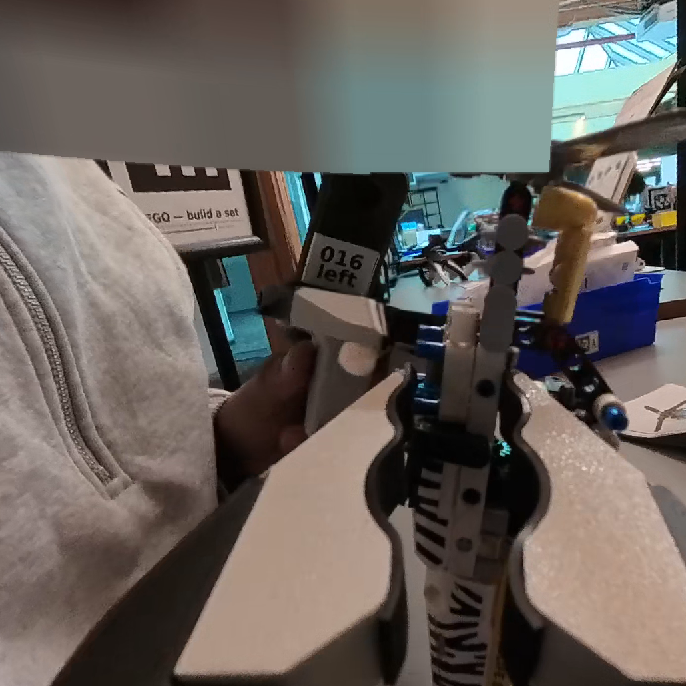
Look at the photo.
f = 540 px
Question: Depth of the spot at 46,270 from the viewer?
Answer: 244 mm

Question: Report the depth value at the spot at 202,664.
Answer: 65 mm

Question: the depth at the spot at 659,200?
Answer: 4659 mm

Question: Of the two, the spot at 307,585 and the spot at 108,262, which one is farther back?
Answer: the spot at 108,262

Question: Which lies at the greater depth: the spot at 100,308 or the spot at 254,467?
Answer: the spot at 254,467

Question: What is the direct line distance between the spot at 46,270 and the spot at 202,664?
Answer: 211 mm

